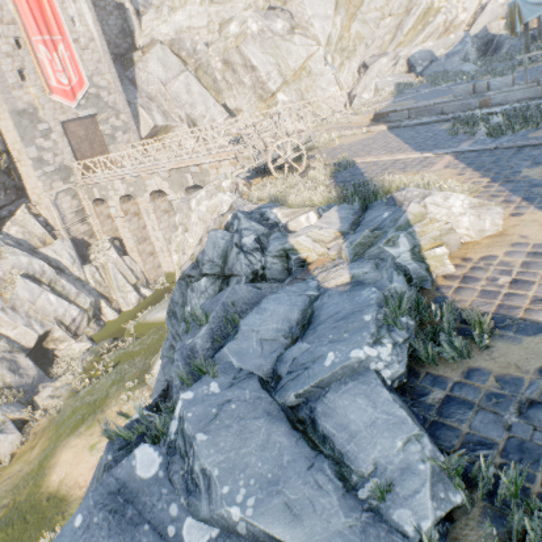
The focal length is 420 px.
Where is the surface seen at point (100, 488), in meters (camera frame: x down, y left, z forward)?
(1.68, 1.34, 3.42)

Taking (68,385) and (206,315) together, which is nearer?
(206,315)

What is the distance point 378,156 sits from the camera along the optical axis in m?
11.5

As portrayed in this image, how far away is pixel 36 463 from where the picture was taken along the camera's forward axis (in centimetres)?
1626

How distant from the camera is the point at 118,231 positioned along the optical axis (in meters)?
30.1

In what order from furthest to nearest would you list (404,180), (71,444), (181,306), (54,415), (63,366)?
1. (63,366)
2. (54,415)
3. (71,444)
4. (181,306)
5. (404,180)

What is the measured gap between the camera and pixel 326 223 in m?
7.22

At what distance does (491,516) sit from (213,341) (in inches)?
119

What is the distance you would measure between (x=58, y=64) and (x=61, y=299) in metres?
15.5

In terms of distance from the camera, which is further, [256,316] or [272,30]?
[272,30]

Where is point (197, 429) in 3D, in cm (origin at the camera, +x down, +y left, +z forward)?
(124, 60, 348)

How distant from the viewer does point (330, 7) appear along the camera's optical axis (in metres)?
34.5

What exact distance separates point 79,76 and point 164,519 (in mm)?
31216

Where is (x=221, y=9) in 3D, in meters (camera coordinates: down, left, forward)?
(-23.79, 4.55, 35.59)

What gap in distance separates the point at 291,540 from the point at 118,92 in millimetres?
33320

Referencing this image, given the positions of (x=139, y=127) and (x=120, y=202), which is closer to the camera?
(x=120, y=202)

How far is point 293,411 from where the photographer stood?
3700mm

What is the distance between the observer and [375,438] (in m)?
3.20

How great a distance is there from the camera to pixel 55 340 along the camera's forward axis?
23.9 meters

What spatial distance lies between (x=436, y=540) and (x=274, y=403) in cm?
149

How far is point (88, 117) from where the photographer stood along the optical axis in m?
28.3

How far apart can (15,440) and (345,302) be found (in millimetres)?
18577

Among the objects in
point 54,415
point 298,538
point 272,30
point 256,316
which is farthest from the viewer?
point 272,30
